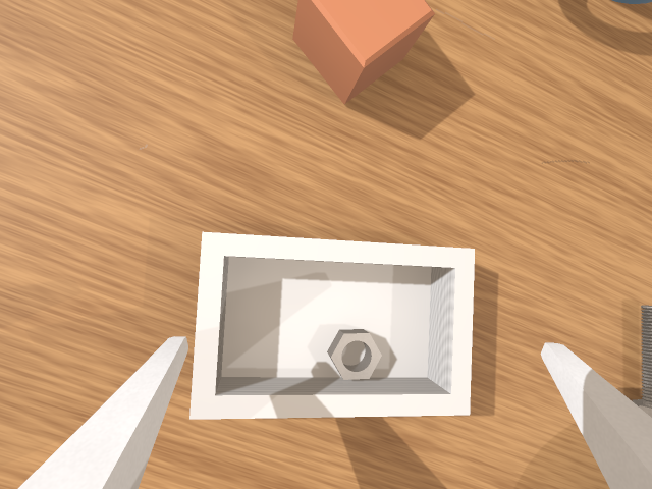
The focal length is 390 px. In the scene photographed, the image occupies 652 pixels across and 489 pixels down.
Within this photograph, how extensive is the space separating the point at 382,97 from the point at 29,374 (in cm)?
16.1

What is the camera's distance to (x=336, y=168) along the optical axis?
5.90 inches

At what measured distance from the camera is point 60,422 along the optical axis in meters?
0.130

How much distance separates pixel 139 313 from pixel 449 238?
12.1 cm

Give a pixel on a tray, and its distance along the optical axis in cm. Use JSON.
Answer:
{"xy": [309, 315], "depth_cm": 14.3}

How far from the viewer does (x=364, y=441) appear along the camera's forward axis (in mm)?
147

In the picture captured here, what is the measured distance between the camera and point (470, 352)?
0.433 ft

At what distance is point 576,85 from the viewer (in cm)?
16.9

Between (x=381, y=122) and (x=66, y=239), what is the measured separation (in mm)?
123

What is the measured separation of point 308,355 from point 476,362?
0.227 ft

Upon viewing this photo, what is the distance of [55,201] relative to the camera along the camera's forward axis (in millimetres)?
133

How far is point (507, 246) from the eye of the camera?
0.160m

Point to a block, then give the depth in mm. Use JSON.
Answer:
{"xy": [358, 38], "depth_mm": 120}

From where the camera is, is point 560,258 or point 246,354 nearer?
point 246,354

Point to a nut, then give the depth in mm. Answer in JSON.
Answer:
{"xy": [364, 364], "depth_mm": 140}

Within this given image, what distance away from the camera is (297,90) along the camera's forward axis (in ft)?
0.487

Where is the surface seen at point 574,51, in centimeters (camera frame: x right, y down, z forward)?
(10.9, -8.5, 17.0)

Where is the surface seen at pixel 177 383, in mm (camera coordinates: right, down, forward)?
(-53, 49, 137)
